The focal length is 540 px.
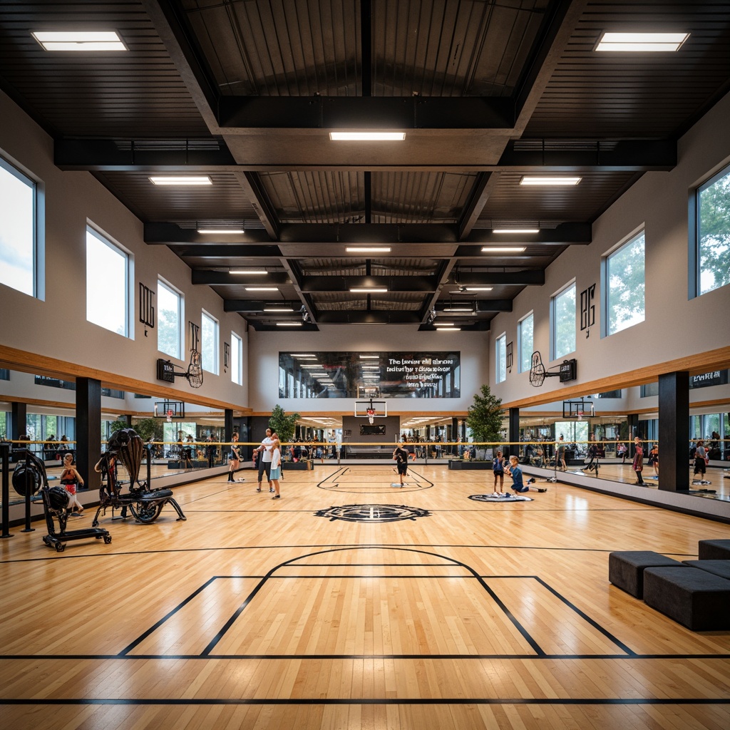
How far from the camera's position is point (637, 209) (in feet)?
42.3

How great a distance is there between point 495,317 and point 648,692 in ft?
82.2

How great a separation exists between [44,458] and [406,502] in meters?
22.2

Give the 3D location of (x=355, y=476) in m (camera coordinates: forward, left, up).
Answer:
(20.62, 0.37, -4.28)

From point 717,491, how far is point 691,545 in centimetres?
685

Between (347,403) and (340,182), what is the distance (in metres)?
17.2

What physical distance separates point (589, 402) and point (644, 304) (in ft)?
36.9

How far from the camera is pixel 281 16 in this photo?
25.1 ft

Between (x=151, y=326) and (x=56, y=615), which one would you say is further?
(x=151, y=326)

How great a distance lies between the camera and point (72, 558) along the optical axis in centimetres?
769

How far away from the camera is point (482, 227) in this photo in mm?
15289

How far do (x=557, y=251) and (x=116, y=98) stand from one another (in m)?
14.2

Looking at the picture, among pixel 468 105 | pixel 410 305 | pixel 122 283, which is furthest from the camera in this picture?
pixel 410 305

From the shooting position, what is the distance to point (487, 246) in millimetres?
15188

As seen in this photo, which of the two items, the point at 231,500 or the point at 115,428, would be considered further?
the point at 115,428

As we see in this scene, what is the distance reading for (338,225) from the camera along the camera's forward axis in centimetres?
1470

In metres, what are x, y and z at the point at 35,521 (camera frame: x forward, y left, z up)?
(10.62, 6.51, -3.09)

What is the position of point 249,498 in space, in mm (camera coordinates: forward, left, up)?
(14414, 3107, -3585)

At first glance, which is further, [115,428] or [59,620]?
[115,428]

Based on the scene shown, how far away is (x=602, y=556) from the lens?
7609 mm

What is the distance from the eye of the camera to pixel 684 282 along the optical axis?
1094 cm

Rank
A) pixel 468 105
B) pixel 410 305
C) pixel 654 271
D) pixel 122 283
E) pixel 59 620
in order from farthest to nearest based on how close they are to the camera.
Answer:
1. pixel 410 305
2. pixel 122 283
3. pixel 654 271
4. pixel 468 105
5. pixel 59 620

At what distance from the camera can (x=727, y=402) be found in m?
22.5
